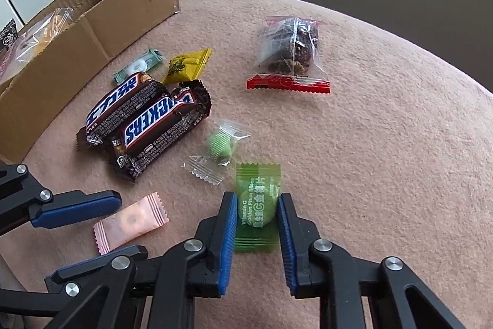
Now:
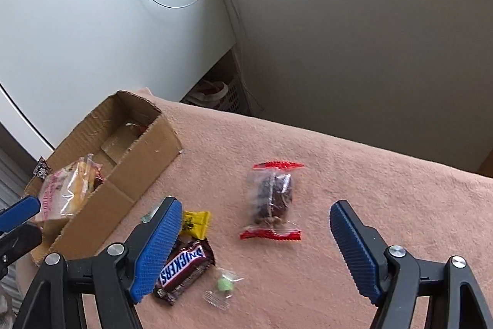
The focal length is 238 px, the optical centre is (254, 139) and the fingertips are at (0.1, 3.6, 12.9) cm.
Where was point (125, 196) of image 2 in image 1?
[101, 50]
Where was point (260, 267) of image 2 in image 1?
[273, 127]
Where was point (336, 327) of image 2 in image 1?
[378, 223]
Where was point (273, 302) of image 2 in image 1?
[290, 177]
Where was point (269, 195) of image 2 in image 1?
[291, 35]
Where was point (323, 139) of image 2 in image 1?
[346, 16]
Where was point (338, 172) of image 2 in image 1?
[365, 43]
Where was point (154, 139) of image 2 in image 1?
out of view
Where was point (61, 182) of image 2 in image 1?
[28, 36]
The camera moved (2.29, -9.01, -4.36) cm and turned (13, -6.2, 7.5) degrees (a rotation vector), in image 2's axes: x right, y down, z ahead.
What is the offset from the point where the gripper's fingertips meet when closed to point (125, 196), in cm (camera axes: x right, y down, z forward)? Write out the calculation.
In image 1: (101, 50)
Lens distortion: too large to triangulate
Depth by eye ≈ 24.2 cm
Right of the camera ≈ -15.0 cm
Down from the camera ≈ 6.6 cm
Offset = (right, down, depth) − fingertips = (-15.0, 6.6, 24.2) − (0.1, 3.6, 12.9) = (-15.1, 3.0, 11.3) cm
Between the fingers? no
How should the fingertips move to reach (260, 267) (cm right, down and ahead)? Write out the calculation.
In image 1: (273, 127)
Lens distortion: too large to triangulate
Depth by eye ≈ 18.8 cm
Right of the camera ≈ 0.6 cm
Down from the camera ≈ 11.2 cm
Offset = (right, down, depth) − fingertips = (0.6, 11.2, 18.8) − (0.1, 3.6, 12.9) = (0.5, 7.6, 5.9) cm
Between the fingers? no
